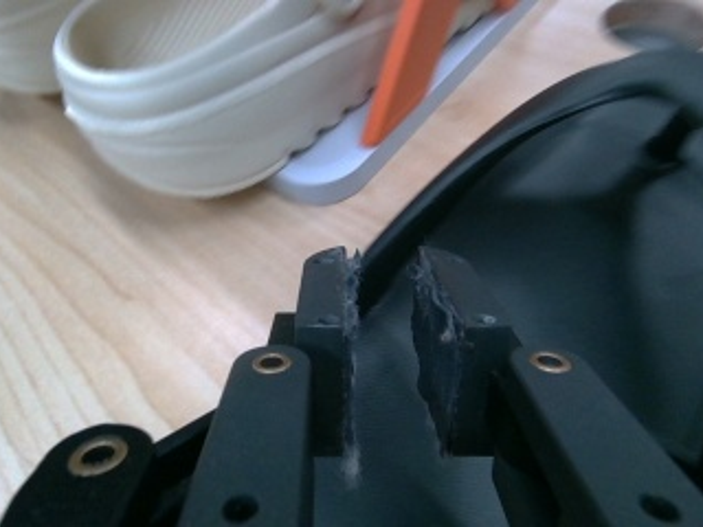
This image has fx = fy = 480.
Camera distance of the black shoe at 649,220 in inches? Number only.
6.5

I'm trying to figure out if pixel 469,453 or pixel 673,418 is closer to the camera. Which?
pixel 469,453

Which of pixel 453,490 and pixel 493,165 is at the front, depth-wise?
pixel 453,490

